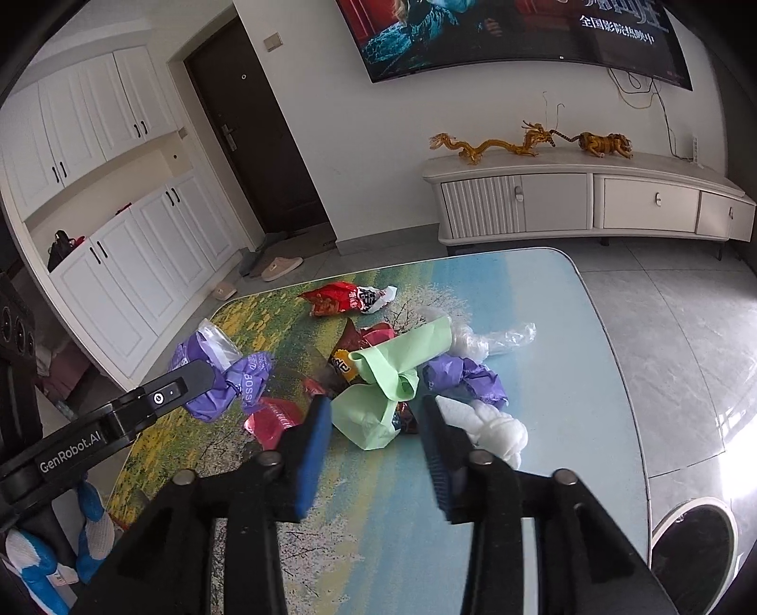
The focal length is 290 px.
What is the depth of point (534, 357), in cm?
21.7
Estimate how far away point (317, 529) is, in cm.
17.2
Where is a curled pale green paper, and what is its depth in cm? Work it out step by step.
Position in the image: (364, 410)
Edge pixels: (353, 352), (416, 390)
Size in the image = sqrt((416 - 353)^2 + (390 - 352)^2) = 74 px
True size ≈ 4.8 cm
Depth = focal length * true size / size in the image = 290 * 4.8 / 74 = 18.8 cm
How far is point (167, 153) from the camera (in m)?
1.624
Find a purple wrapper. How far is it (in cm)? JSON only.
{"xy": [445, 372], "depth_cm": 19.9}
